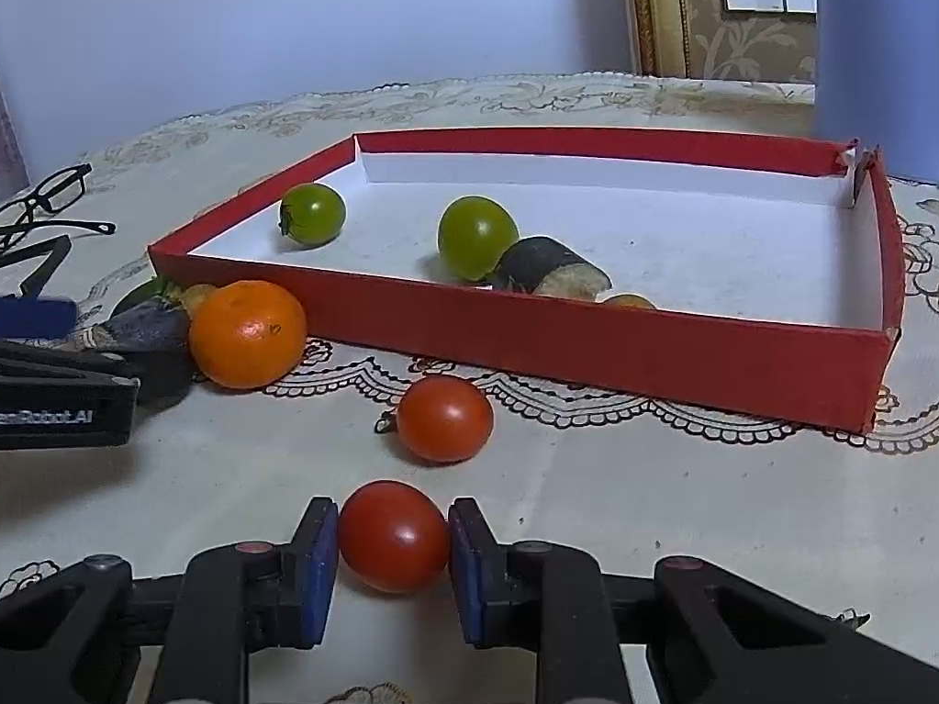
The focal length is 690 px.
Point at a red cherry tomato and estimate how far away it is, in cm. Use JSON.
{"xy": [391, 528], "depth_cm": 13.3}
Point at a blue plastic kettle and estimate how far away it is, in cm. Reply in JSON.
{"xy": [922, 72], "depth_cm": 29.5}
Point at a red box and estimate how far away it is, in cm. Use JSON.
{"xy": [768, 263], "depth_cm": 26.5}
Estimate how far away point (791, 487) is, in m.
0.165
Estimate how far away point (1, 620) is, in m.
0.070
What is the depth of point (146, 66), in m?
1.128
